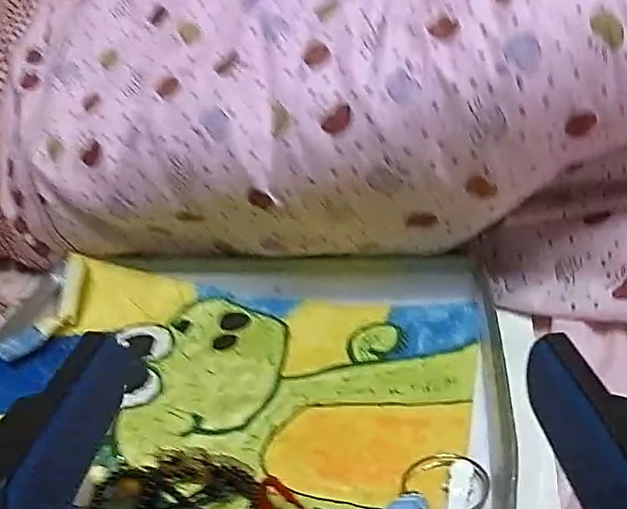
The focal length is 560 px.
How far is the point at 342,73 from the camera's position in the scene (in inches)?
12.10

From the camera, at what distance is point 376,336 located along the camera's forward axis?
375 mm

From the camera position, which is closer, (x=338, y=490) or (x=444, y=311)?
(x=338, y=490)

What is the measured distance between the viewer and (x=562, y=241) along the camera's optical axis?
361 mm

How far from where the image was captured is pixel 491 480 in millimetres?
261

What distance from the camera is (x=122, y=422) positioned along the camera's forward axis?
13.15 inches

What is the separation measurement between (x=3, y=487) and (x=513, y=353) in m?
0.325

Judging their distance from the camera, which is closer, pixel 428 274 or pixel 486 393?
pixel 486 393

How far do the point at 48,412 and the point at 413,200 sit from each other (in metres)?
0.262

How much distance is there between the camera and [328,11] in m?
0.330

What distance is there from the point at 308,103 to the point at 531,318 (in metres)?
0.210

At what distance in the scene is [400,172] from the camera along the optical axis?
305 millimetres

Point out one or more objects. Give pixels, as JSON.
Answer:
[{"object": "red cord", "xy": [286, 500]}]

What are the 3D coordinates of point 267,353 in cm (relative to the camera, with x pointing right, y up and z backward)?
(-3.1, -6.8, -37.5)

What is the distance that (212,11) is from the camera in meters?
0.370

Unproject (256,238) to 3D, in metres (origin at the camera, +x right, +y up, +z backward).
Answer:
(-0.039, 0.011, -0.385)

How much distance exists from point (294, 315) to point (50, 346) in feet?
0.639

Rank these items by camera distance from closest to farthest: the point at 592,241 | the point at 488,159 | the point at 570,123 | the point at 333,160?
the point at 570,123, the point at 488,159, the point at 333,160, the point at 592,241
